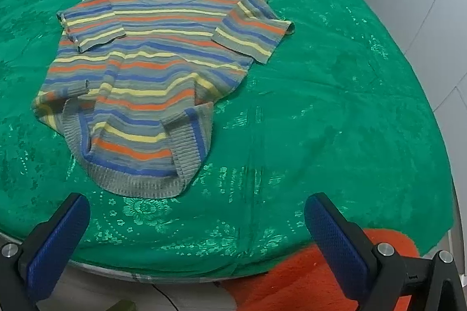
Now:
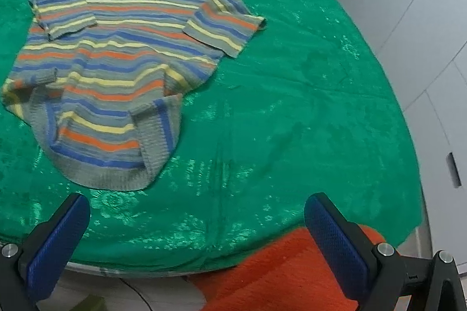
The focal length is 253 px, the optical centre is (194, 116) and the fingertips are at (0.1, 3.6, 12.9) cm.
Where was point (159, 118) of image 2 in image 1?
[191, 126]
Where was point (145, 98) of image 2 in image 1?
[176, 108]
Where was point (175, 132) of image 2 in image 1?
[207, 140]
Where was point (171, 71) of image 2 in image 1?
[201, 79]
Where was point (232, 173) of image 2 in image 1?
[264, 179]
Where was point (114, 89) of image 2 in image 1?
[146, 98]
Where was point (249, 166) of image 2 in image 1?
[281, 172]
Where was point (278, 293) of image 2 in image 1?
[307, 298]
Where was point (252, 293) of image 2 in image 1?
[282, 299]
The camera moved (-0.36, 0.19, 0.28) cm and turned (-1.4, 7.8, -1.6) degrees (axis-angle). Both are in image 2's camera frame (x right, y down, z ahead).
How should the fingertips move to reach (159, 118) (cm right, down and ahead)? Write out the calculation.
In image 1: (191, 126)
Lens distortion: small
With the camera's turn undone = (191, 126) rotated by (1.4, -7.8, 1.6) degrees = (156, 119)
Shift in x = 156 - 159 = -3 px, too small to triangulate
Estimated depth ≈ 29.6 cm
Right of the camera = (x - centre x) × depth / focal length = (159 - 194) × 29.6 / 253 = -4.1 cm
Down from the camera = (y - centre y) × depth / focal length = (118 - 116) × 29.6 / 253 = 0.2 cm
Offset = (right, down, depth) - fingertips = (-4.1, 0.2, 29.6) - (0.1, 3.6, 12.9) = (-4.2, -3.4, 16.7) cm
Is that point where the fingertips would close? no
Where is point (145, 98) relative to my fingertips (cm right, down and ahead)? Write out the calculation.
In image 1: (176, 108)
Lens distortion: small
With the camera's turn undone = (176, 108) rotated by (1.4, -7.8, 1.6) degrees = (141, 101)
Shift in x = 141 - 145 = -4 px, too small to triangulate
Estimated depth ≈ 32.0 cm
Right of the camera ≈ -6.4 cm
Down from the camera ≈ -2.2 cm
Offset = (right, down, depth) - fingertips = (-6.4, -2.2, 32.0) - (0.1, 3.6, 12.9) = (-6.5, -5.8, 19.1) cm
Is that point where the fingertips would close? no
